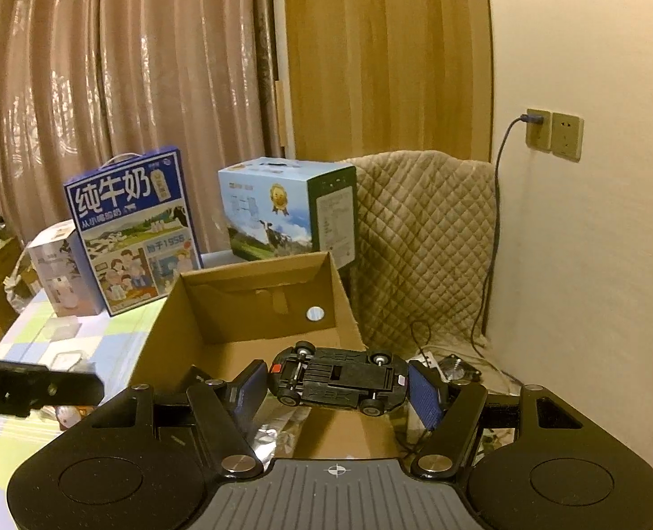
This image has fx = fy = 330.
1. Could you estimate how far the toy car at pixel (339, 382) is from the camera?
Maybe 12.9 cm.
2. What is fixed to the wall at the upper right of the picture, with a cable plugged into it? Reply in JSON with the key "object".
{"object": "wall socket"}
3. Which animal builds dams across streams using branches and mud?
Beavers build dams across streams using branches and mud.
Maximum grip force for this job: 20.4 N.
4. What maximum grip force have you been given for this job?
The maximum grip force is 20.4 N.
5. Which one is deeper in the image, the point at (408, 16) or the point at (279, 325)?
The point at (408, 16) lies farther out.
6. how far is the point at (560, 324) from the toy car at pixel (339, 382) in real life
Best guess: 68.0 cm.
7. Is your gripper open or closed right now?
It is partly open, with its jaws held apart by the object between them.
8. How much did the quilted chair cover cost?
Can't tell from the photo.
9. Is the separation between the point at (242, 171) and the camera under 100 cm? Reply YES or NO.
YES
